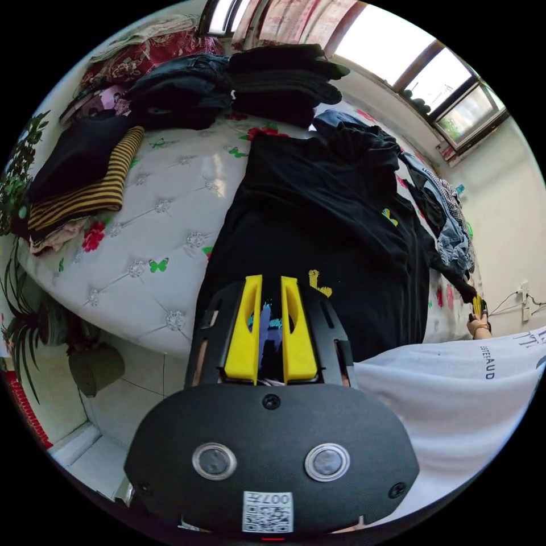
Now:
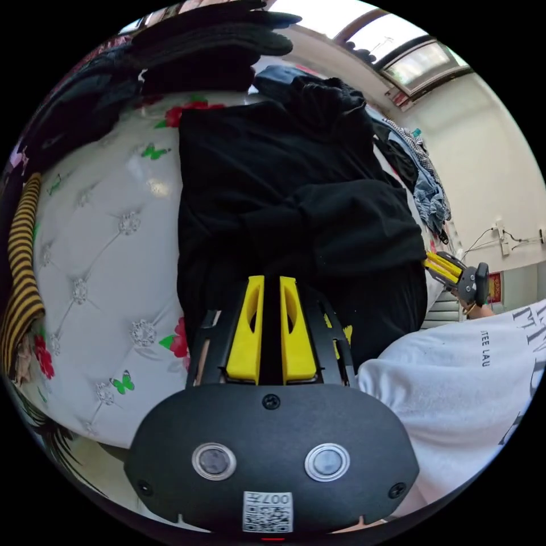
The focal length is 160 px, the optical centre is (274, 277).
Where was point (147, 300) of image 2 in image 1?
[207, 223]
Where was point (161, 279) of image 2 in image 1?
[221, 217]
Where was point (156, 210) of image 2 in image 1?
[231, 183]
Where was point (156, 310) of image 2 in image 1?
[210, 230]
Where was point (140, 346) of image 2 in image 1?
[188, 247]
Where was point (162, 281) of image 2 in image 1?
[221, 218]
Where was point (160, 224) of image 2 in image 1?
[231, 191]
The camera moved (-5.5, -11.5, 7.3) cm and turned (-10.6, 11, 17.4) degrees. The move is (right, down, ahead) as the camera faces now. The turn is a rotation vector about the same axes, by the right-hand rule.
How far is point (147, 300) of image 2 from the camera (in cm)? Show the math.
Same point in image 1: (207, 223)
Lens distortion: too large to triangulate
Depth ≈ 14.0 cm
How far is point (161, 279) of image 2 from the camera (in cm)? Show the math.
Same point in image 1: (221, 217)
Lens distortion: too large to triangulate
Depth ≈ 15.0 cm
